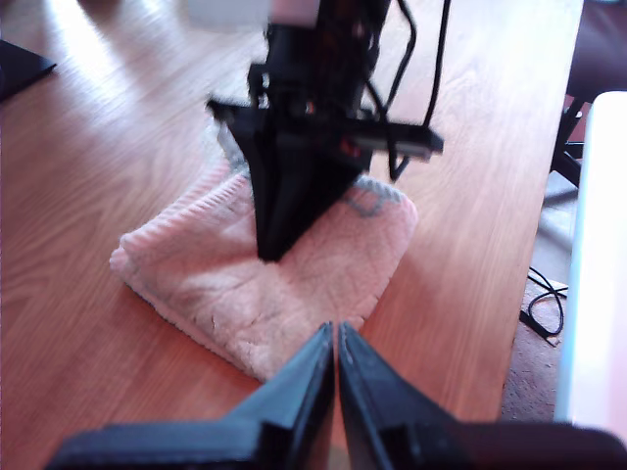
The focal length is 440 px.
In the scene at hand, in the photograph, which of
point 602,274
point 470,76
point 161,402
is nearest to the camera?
point 161,402

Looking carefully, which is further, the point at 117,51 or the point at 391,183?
the point at 117,51

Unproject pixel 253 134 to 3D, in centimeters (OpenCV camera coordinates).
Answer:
(-3.8, -6.1, 25.4)

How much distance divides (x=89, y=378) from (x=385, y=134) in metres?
0.202

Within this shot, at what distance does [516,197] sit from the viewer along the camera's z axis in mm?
330

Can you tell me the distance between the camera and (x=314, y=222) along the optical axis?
0.290m

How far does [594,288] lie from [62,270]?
334 millimetres

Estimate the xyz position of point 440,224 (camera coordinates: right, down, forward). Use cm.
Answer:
(8.4, -1.1, 31.1)

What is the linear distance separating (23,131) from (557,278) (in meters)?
1.319

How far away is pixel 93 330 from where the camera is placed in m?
0.253

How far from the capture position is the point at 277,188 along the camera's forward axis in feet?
0.877

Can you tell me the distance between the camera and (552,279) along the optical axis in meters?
1.277

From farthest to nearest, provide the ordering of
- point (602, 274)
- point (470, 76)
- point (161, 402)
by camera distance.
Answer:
point (470, 76) > point (602, 274) > point (161, 402)

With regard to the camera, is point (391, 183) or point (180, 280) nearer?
point (180, 280)

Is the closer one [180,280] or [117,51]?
[180,280]

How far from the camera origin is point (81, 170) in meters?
0.332

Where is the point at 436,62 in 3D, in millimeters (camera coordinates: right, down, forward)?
(112, -172, 430)

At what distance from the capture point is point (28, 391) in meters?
0.230

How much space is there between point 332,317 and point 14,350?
0.176 metres

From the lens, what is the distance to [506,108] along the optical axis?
39.8 cm

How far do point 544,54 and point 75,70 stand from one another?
46.0 centimetres

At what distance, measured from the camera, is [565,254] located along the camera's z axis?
1.340m

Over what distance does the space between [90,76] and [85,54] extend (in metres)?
0.043
